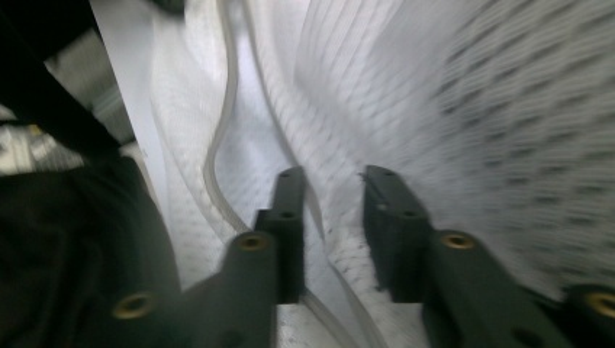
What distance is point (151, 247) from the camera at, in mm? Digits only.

267

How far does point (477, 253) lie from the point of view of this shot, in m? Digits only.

0.066

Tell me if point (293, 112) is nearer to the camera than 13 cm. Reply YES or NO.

NO.

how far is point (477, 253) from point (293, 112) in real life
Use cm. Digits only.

12.3

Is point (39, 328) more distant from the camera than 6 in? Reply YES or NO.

YES.

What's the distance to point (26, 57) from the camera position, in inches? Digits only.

14.2

